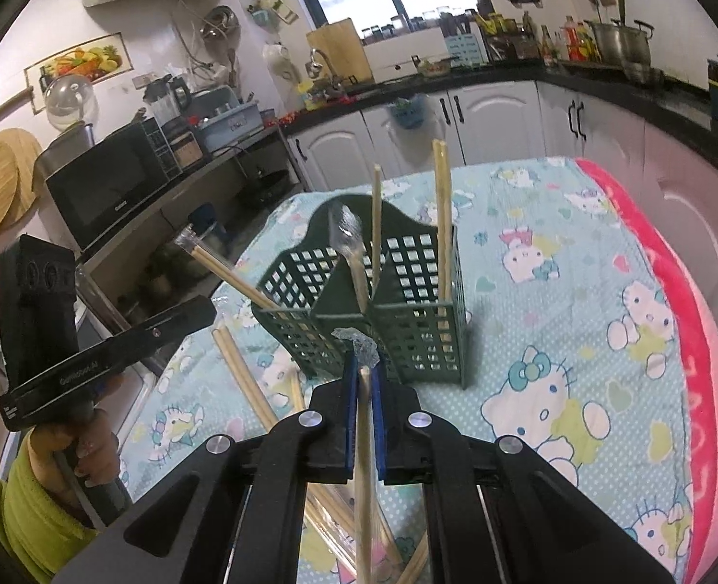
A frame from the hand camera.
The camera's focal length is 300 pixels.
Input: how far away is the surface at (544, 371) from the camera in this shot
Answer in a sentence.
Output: The surface at (544, 371) has a depth from the camera of 8.6 inches.
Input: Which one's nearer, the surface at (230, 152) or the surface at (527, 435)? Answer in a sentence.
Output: Comparing how far the surface at (230, 152) and the surface at (527, 435) are from the camera, the nearer is the surface at (527, 435).
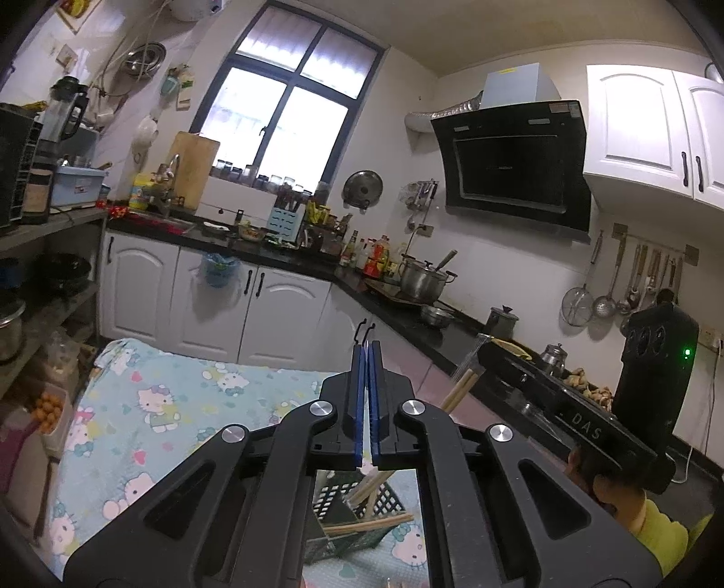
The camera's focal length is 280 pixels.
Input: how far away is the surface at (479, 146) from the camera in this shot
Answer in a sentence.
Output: The surface at (479, 146) has a depth from the camera of 46.1 inches.
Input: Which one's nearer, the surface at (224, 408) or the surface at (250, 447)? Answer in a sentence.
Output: Comparing how far the surface at (224, 408) and the surface at (250, 447) are from the camera, the nearer is the surface at (250, 447).
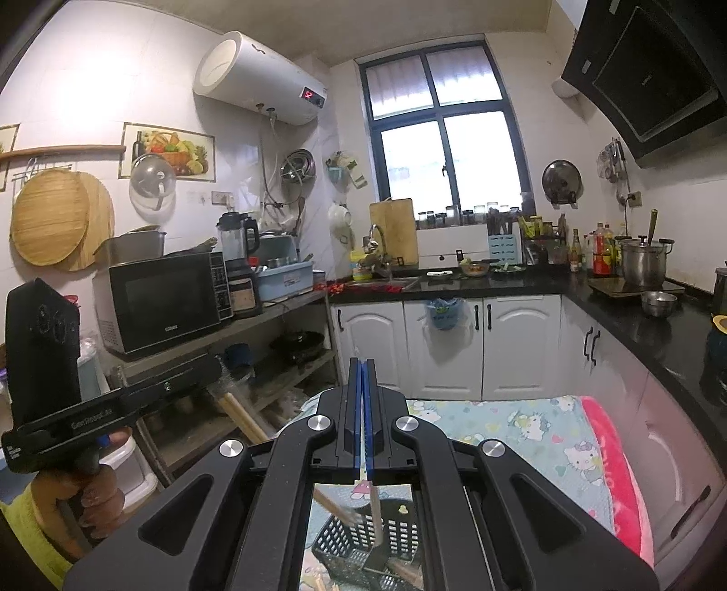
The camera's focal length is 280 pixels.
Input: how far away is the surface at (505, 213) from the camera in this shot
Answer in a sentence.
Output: The surface at (505, 213) has a depth from the camera of 63.8 inches.
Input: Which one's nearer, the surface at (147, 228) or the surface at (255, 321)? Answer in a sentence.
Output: Comparing how far the surface at (147, 228) and the surface at (255, 321) are from the camera, the nearer is the surface at (147, 228).
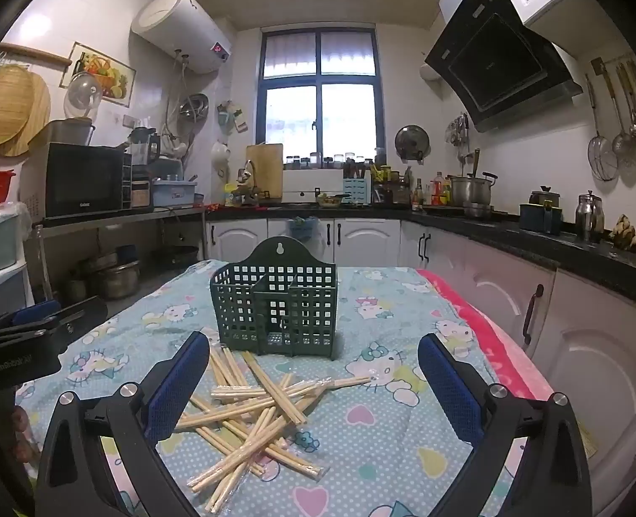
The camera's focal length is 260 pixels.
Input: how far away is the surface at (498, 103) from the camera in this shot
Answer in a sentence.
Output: The surface at (498, 103) has a depth from the camera of 35.7 inches.
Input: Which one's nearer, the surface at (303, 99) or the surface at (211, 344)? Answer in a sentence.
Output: Comparing how far the surface at (303, 99) and the surface at (211, 344) are from the camera, the nearer is the surface at (211, 344).
